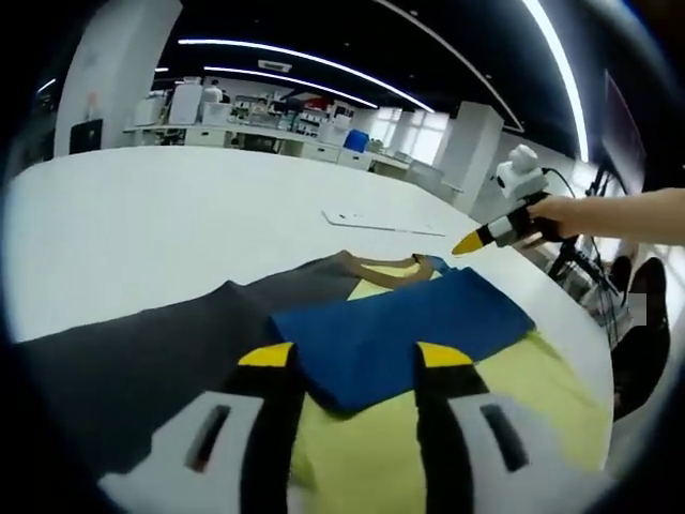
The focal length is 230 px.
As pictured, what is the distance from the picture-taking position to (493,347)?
0.630ft

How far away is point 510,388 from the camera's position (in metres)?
0.15

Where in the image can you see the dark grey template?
(139, 353)

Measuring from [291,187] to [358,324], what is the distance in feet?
1.24

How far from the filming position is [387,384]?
133mm

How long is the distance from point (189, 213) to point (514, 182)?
45.5 cm

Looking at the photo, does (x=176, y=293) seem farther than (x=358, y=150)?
No

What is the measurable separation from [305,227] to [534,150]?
18.117 feet

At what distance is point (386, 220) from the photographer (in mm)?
456

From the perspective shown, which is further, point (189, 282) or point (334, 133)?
point (334, 133)

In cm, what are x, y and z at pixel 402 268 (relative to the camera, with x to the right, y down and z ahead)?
(6.4, 2.1, 28.6)

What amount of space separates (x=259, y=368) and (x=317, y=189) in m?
0.47

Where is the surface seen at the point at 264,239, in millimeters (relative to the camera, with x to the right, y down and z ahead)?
(-105, -15, 256)

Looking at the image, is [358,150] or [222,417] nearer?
[222,417]

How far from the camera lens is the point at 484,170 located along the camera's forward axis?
3781mm

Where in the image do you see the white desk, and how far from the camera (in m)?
(161, 225), 0.204 m

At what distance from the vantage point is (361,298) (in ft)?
0.68

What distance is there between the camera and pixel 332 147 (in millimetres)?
2145

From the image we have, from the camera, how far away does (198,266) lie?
17.9 centimetres
